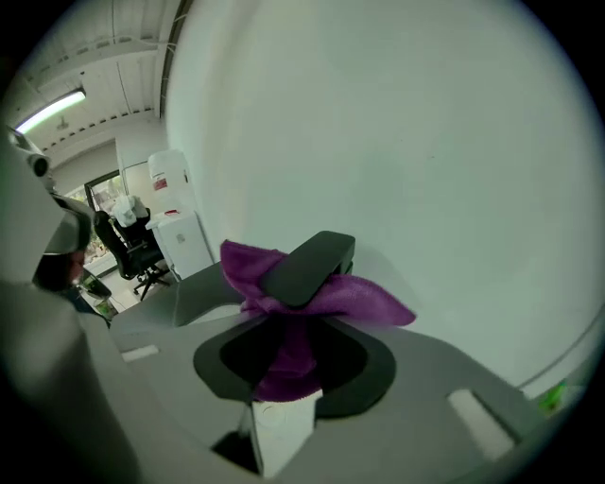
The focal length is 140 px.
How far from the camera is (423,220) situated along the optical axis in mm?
112

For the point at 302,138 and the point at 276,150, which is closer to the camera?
the point at 302,138

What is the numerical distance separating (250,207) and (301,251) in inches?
9.68

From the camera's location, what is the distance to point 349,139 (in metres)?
0.13

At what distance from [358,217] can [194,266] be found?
127.0 cm

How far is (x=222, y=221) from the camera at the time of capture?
1.708 feet

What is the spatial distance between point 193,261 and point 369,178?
4.179 ft

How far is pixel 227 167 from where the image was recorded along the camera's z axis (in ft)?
1.10

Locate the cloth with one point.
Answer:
(364,297)

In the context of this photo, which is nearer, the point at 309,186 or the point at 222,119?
the point at 309,186

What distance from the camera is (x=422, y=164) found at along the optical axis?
0.10 meters

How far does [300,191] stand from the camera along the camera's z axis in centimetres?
20.4

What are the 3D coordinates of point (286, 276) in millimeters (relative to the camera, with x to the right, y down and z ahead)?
(-12, 29, 108)

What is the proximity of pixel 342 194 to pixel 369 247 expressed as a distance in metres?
0.07

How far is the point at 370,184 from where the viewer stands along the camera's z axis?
136 mm

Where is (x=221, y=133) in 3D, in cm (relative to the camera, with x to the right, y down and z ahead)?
(-21.4, -27.9, 29.7)

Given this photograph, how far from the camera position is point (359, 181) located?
142mm
